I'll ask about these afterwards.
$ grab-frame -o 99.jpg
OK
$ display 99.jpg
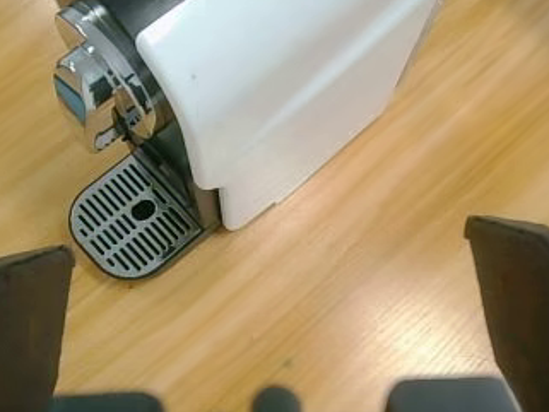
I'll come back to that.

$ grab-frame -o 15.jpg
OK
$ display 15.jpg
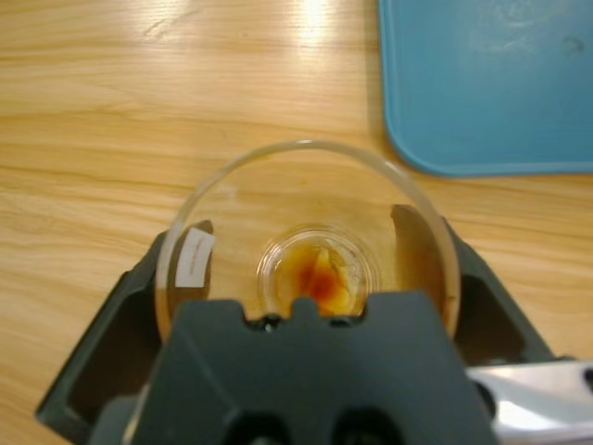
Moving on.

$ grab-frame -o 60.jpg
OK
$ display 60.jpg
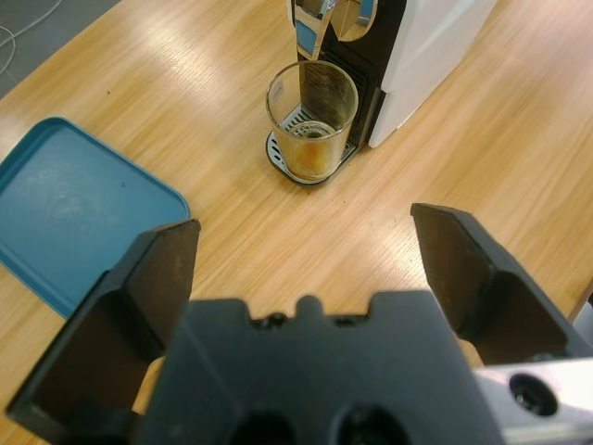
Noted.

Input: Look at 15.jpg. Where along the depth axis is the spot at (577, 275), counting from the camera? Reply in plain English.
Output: The depth of the spot at (577, 275) is 0.131 m.
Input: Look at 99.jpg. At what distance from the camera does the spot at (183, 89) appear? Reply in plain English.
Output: The z-distance from the camera to the spot at (183, 89) is 0.222 m.
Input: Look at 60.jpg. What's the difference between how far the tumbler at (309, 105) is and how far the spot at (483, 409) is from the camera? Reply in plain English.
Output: Taking the spot at (483, 409) as the reference, the tumbler at (309, 105) is farther away by 0.255 m.
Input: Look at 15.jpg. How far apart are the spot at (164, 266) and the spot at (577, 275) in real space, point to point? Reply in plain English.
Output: In the real scene, the spot at (164, 266) and the spot at (577, 275) are separated by 0.182 m, point to point.
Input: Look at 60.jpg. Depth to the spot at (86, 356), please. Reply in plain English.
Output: The depth of the spot at (86, 356) is 0.063 m.
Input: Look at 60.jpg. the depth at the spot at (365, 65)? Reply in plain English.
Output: The range from the camera to the spot at (365, 65) is 0.204 m.
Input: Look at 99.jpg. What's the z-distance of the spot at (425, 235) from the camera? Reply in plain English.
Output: The depth of the spot at (425, 235) is 0.417 m.
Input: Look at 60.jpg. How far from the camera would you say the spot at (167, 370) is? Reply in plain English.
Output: The estimated depth of the spot at (167, 370) from the camera is 0.047 m.
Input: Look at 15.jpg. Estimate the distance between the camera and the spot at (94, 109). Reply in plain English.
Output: The distance between the camera and the spot at (94, 109) comes out to 0.191 m.
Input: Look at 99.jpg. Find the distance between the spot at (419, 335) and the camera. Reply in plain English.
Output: The spot at (419, 335) appears at a camera distance of 0.386 m.
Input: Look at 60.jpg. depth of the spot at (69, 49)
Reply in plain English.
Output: The spot at (69, 49) appears at a camera distance of 0.360 m.
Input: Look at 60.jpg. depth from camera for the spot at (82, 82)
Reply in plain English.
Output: The distance between the lens and the spot at (82, 82) is 0.349 m.
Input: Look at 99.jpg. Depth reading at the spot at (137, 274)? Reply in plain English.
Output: In camera coordinates, the spot at (137, 274) has a depth of 0.365 m.
